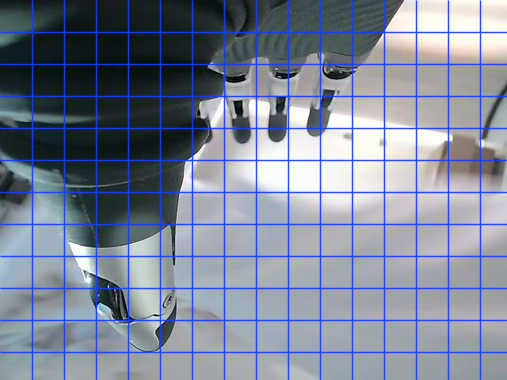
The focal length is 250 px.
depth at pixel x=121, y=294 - 3.1 in
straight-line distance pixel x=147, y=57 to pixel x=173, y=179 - 1.2 in
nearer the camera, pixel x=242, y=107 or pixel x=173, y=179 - pixel x=173, y=179
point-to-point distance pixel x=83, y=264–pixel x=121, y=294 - 0.6 in
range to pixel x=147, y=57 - 1.8 in
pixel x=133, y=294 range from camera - 3.1 in
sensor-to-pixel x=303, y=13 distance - 3.1 in
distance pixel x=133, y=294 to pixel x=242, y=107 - 5.0 in
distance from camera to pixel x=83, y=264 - 2.9 in
